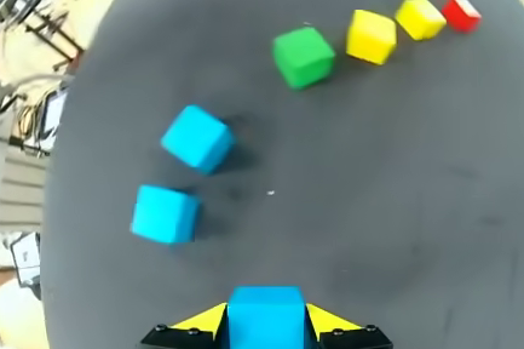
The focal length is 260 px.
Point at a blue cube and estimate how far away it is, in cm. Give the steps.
Location: (196, 138)
Edges: (183, 162), (214, 116)
Size in pixels = √((214 − 183)² + (162 − 116)²) = 55 px
Actual size ≈ 3.2 cm
Distance = focal length × actual size ÷ size in pixels = 260 × 3.2 ÷ 55 = 15.1 cm
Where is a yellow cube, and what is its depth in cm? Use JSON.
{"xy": [370, 32], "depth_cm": 14.2}
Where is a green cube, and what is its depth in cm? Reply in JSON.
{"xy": [304, 56], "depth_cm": 14.3}
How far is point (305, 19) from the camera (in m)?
0.174
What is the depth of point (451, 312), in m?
0.163
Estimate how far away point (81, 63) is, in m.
0.180
